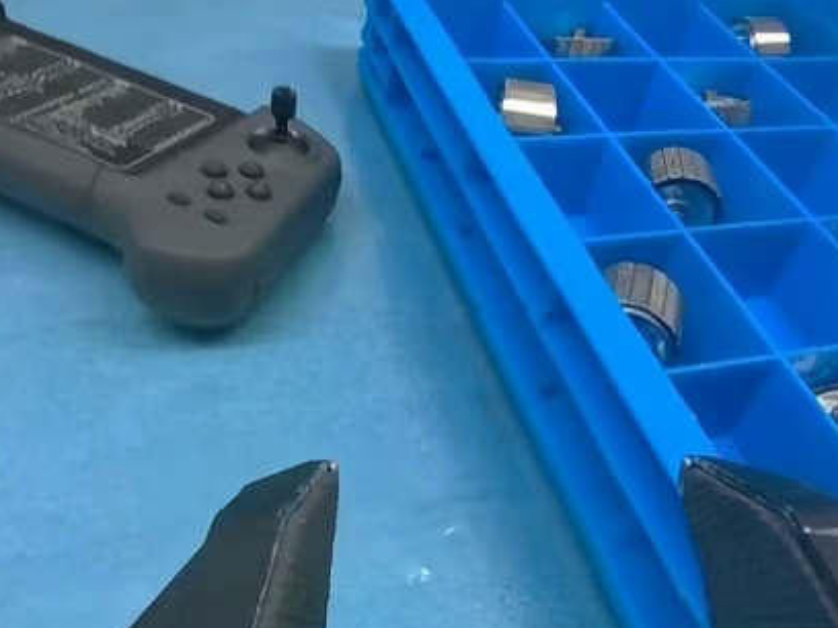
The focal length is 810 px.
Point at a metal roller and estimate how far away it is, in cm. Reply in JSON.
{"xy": [652, 298], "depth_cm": 22.9}
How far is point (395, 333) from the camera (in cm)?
25.2
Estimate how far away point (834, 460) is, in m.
0.199
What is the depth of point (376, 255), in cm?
27.7
